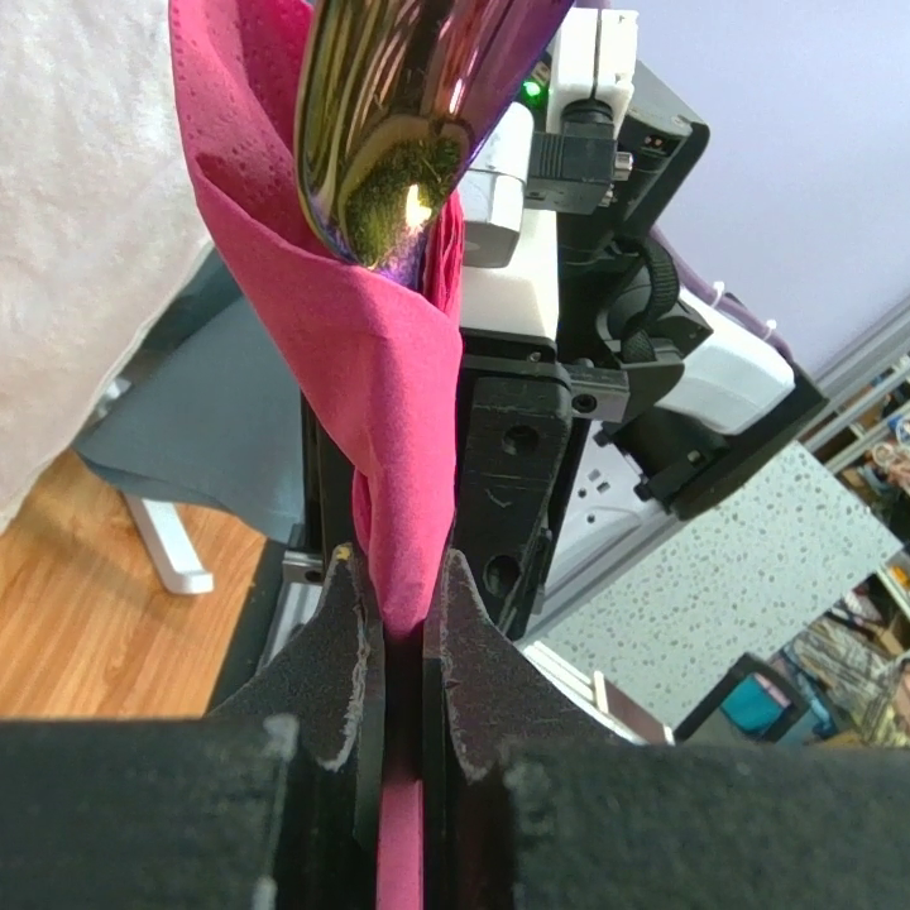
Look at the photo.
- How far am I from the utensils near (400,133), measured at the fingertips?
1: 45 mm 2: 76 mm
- 2
